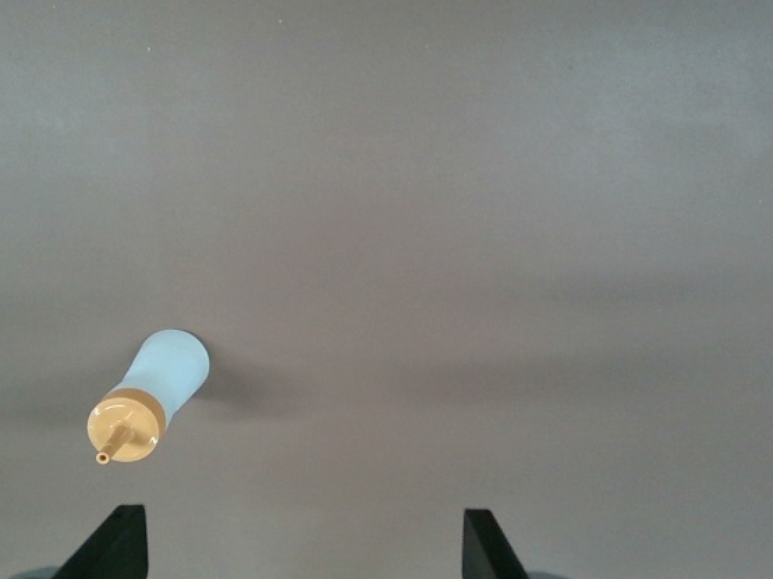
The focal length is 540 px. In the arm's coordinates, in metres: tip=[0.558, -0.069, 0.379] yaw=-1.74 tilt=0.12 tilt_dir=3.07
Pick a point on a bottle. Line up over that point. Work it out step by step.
Bottle: at (128, 422)
Where the gripper would land: (325, 294)
Offset right in the image ≈ -0.142 m
Offset up in the image ≈ -0.065 m
Image right, in the arm's axes = (cos(yaw), sin(yaw)) = (cos(-1.74), sin(-1.74)) = (-0.168, -0.986)
Image up, in the arm's axes = (-sin(yaw), cos(yaw)) = (0.986, -0.168)
Move = offset right × image right + offset up × image up = -0.142 × (-0.168, -0.986) + (-0.065) × (0.986, -0.168) = (-0.040, 0.151) m
New position = tip + move = (0.558, -0.069) + (-0.040, 0.151) = (0.518, 0.082) m
Distance to move = √((-0.040)² + 0.151²) = 0.156 m
Already lined up (within 0.02 m)? 0.156 ≥ 0.02, so no
